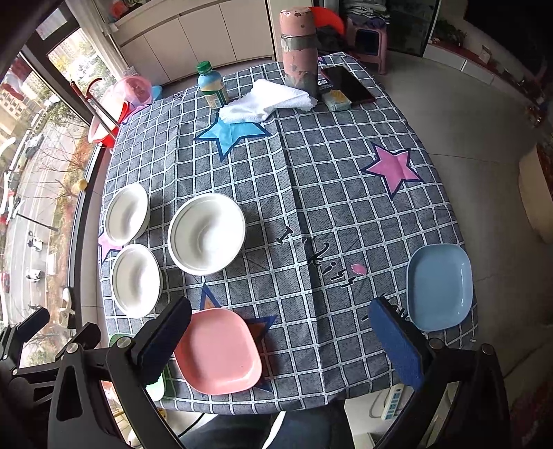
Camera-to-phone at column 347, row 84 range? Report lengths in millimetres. The distance from the camera to the phone at column 347, row 84 is 414 millimeters.
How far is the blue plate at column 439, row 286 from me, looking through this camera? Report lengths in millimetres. Along the camera's viewing axis, the blue plate at column 439, row 286 is 290 millimeters out.
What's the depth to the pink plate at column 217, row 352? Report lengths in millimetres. The pink plate at column 217, row 352 has a depth from the camera of 306 millimeters.
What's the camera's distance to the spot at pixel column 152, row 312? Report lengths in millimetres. The spot at pixel column 152, row 312 is at a depth of 331 millimeters.
